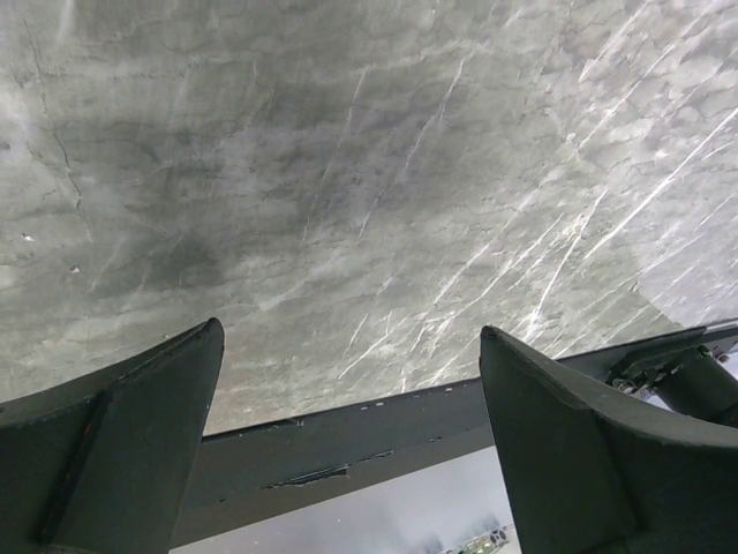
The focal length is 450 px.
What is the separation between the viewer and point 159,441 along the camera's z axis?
0.106 meters

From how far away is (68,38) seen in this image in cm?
10.1

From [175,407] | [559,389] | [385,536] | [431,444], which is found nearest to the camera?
[559,389]

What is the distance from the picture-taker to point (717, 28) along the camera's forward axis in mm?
177

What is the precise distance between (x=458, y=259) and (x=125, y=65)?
15.1cm

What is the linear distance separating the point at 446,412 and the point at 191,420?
234mm

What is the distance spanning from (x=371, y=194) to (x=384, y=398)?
0.154 metres

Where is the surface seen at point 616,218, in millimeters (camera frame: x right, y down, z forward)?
(135, -33, 242)

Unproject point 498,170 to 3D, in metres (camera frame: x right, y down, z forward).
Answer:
(0.053, -0.045, 0.183)

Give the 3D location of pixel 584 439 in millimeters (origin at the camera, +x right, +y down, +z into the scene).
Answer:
(38, 28, 78)

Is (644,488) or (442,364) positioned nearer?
(644,488)

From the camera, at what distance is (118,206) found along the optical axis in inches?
5.20

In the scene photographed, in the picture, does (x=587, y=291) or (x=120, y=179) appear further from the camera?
(x=587, y=291)

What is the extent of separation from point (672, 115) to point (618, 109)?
0.127ft

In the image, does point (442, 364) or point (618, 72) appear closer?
point (618, 72)

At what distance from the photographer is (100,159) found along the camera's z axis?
12.1 centimetres

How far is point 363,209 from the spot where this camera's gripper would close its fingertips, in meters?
0.049

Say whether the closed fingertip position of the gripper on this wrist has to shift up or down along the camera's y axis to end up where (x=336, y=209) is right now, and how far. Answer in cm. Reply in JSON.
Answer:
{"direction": "up", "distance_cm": 4.3}

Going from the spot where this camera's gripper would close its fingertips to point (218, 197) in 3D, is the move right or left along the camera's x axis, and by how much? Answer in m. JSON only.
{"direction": "left", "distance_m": 0.041}

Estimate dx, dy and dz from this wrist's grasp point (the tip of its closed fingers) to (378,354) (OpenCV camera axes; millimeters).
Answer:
(12, 22, 93)

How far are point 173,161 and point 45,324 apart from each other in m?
0.075

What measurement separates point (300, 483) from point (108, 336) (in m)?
0.182

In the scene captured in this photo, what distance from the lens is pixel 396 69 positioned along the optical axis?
13.7 cm

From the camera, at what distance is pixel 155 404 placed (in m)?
0.104

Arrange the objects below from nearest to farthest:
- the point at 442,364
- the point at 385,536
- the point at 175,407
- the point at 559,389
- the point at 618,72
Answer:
the point at 559,389, the point at 175,407, the point at 618,72, the point at 442,364, the point at 385,536

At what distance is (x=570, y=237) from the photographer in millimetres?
237

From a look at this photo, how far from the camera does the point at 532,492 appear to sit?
0.102 meters
